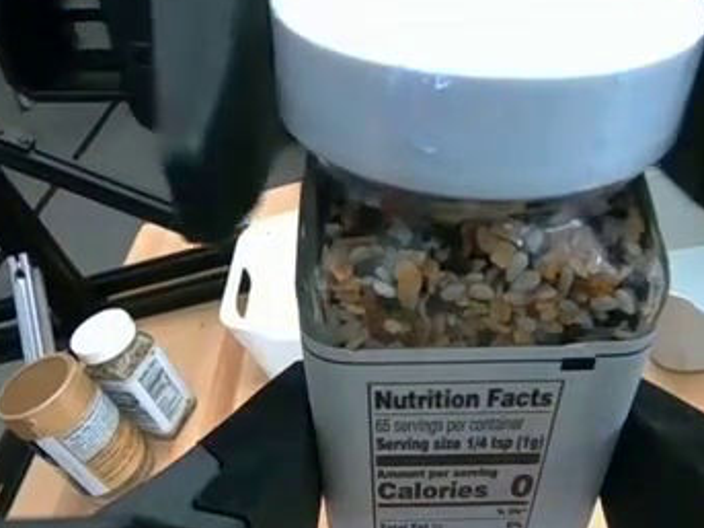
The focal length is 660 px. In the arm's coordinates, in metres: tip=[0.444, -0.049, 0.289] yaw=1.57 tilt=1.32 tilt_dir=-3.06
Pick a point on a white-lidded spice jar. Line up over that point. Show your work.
White-lidded spice jar: pixel (485, 294)
Going straight down, the gripper lands at: (464, 389)
Gap right in the picture ≈ 0.010 m
Gap up in the picture ≈ -0.024 m (as if seen from straight overhead; perspective puts the point's pixel above the landing spot)
Picture right, in the arm's axes = (cos(yaw), sin(yaw)) = (cos(1.57), sin(1.57)) = (0.001, 1.000)
Picture up, in the arm's axes = (-sin(yaw), cos(yaw)) = (-1.000, 0.001)
Move = gap right × picture right + gap up × picture up = 0.010 × (0.001, 1.000) + (-0.024) × (-1.000, 0.001) = (0.024, 0.010) m
Target = tip + move = (0.444, -0.049) + (0.024, 0.010) = (0.468, -0.039) m
Length of the move = √(0.024² + 0.010²) = 0.026 m
Already lined up (within 0.02 m)? 0.026 ≥ 0.02, so no
